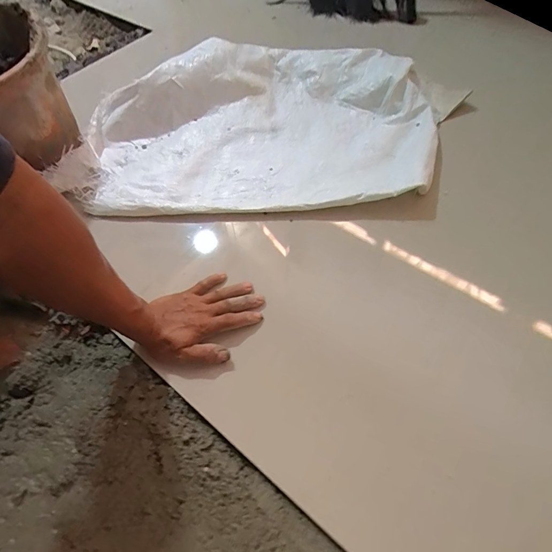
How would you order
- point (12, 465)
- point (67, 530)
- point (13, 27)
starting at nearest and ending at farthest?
point (67, 530)
point (12, 465)
point (13, 27)

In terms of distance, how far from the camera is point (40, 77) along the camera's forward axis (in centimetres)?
54.8

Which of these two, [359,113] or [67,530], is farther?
[359,113]

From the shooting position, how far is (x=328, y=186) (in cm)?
57.1

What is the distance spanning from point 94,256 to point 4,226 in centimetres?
8.1

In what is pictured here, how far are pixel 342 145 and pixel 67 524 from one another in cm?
68.0

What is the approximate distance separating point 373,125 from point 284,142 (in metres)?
0.17

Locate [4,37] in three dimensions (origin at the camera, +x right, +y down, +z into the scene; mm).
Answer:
(-476, -417, 628)

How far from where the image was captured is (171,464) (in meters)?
0.40

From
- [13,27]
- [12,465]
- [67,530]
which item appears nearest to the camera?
[67,530]

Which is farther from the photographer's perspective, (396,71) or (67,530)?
(396,71)

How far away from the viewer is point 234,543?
357mm

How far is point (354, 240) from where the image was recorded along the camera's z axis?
6.852 ft

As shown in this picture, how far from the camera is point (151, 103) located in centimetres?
67.6

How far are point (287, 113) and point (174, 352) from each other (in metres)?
0.55

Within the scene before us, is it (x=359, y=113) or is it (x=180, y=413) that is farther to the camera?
(x=359, y=113)

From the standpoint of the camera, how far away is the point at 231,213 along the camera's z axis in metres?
0.58

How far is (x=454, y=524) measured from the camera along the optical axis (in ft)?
5.00

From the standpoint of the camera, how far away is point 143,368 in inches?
17.91

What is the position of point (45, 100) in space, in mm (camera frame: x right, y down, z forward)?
(-368, -280, 571)

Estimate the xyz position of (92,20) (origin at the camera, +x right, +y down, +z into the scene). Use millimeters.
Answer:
(-533, -744, 1043)

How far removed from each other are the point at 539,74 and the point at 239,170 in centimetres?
47.8

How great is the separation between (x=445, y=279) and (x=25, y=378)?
1.85 metres
